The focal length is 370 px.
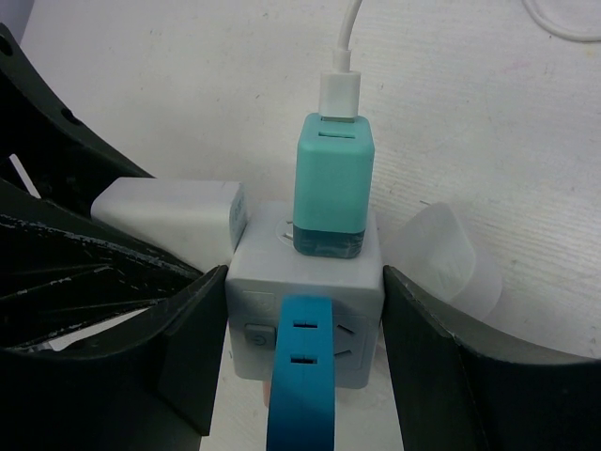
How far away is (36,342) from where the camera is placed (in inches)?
5.54

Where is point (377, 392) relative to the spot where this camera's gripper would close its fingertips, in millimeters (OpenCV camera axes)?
(40, 70, 52)

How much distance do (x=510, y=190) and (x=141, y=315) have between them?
6.84 inches

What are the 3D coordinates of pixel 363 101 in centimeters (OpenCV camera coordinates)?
(3.5, -8.2, 23.5)

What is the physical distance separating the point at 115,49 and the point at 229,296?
0.406m

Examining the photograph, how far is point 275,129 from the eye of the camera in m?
0.270

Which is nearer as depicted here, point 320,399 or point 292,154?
point 320,399

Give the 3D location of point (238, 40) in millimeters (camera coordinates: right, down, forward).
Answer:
(-59, -159, 307)

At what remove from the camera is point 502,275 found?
0.179 meters

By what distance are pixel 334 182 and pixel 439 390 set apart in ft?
0.228

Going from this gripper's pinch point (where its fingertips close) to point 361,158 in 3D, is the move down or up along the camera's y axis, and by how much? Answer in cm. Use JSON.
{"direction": "up", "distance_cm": 4.1}

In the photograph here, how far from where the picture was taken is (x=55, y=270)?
0.135 meters

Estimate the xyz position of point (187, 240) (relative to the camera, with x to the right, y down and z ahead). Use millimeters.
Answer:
(-47, 3, 145)

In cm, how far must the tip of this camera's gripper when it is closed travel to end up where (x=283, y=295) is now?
1.9

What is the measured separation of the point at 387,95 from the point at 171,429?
0.208m

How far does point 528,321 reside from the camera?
6.70 inches

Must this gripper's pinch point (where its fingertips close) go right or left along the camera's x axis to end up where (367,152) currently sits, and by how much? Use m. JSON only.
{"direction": "right", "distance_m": 0.021}

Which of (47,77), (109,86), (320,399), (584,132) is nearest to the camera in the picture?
(320,399)

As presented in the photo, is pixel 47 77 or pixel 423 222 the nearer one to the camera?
pixel 423 222

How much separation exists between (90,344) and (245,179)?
212 millimetres

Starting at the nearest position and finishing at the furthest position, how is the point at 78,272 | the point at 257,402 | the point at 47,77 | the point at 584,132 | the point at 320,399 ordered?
the point at 320,399
the point at 78,272
the point at 584,132
the point at 257,402
the point at 47,77

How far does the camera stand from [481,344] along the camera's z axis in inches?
2.84

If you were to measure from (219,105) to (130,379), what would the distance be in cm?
27.7

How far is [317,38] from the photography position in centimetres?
26.3

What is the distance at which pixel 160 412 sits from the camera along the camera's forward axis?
79mm

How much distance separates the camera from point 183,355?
3.66 inches
